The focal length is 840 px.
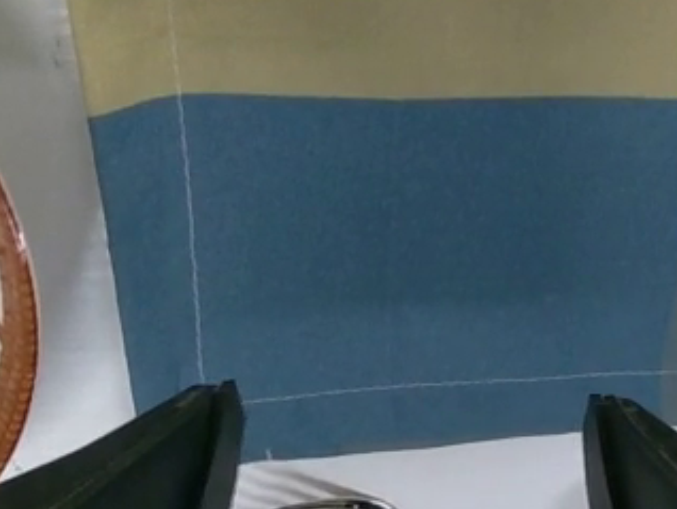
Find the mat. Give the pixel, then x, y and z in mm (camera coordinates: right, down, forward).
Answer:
[441, 118], at (26, -33, 208)

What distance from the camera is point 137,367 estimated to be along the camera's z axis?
0.237m

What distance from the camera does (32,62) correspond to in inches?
7.70

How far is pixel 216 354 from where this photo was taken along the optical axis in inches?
9.37

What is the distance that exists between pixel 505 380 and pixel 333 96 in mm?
104

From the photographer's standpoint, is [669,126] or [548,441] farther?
[548,441]

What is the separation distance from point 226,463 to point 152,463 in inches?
1.47

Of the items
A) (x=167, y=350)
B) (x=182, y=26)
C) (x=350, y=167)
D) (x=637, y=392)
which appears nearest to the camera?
(x=182, y=26)

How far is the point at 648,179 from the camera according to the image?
0.722 feet

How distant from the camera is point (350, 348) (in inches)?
9.48

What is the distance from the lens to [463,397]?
0.832ft

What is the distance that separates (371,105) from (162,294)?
74 mm

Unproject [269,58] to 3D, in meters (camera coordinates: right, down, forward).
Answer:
(-0.015, -0.044, 0.197)

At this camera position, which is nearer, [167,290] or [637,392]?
[167,290]

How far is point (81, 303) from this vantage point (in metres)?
0.228

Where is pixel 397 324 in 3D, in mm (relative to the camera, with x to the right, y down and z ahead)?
(17, 20, 238)

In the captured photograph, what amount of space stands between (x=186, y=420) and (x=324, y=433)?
5.02 inches

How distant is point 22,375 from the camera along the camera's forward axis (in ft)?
0.631
